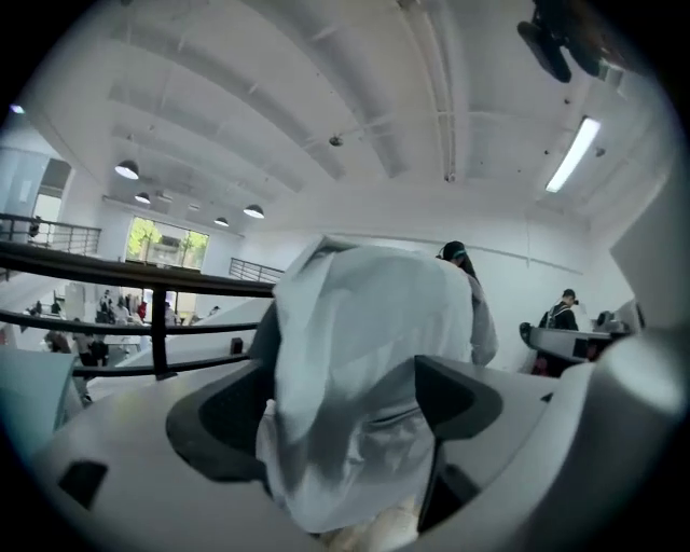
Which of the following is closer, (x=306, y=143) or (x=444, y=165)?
(x=444, y=165)

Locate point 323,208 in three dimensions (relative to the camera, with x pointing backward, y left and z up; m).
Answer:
(-4.010, 0.513, 1.834)

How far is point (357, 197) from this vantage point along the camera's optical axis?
3.481 metres

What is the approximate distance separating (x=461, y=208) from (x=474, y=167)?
75.4 centimetres

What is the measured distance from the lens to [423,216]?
2721mm

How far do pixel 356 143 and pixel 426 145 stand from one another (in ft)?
4.033

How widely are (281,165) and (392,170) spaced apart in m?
2.663

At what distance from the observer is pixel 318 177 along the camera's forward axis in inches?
150.08

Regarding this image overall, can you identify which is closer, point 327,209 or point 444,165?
point 444,165

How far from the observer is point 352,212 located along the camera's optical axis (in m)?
3.552

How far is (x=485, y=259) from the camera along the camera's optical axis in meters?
2.161

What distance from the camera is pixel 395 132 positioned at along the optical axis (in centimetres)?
197.8

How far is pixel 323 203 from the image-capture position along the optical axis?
13.171ft

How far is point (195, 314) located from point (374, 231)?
769.3 centimetres

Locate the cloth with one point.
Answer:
(367, 357)

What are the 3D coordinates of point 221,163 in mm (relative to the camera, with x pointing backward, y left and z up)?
(-3056, 3132, 2977)

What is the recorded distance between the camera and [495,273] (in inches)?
81.80

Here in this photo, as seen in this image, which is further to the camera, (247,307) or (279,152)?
(279,152)
